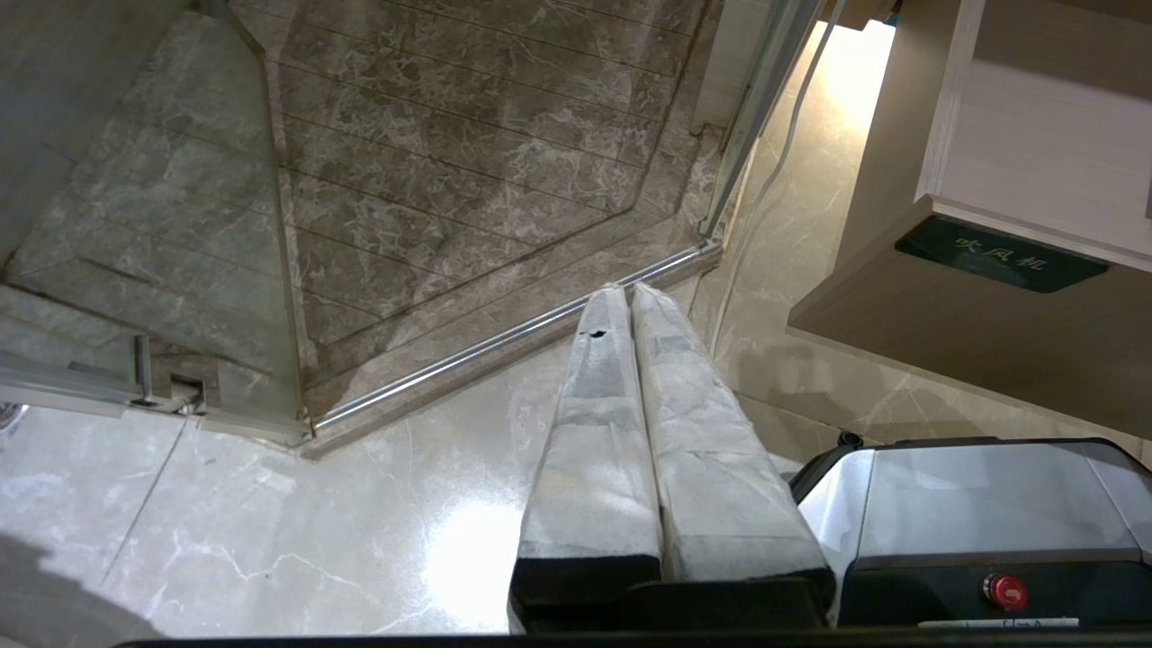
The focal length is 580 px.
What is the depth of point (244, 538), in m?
0.646
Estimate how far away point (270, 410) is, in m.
0.560
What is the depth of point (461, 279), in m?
0.717
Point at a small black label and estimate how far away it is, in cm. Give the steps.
Location: (966, 246)
Endpoints: (911, 231), (1081, 280)
Apparent size = √((1081 − 911)² + (280 − 231)²) = 177 px
Physical size ≈ 9.0 cm
Distance = focal length × physical size / apparent size = 580 × 9.0 / 177 = 29.5 cm
